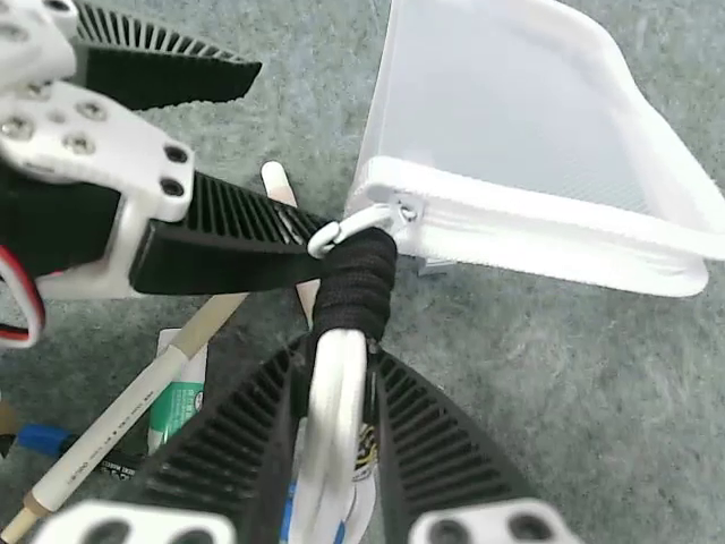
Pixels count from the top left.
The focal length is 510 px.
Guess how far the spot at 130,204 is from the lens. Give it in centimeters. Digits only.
11.1
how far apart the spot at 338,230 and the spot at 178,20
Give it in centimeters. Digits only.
21.7
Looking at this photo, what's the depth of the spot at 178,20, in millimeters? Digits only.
282
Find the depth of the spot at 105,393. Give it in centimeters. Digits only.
21.6
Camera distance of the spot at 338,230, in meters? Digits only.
0.136
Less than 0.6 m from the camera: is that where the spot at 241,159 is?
Yes.
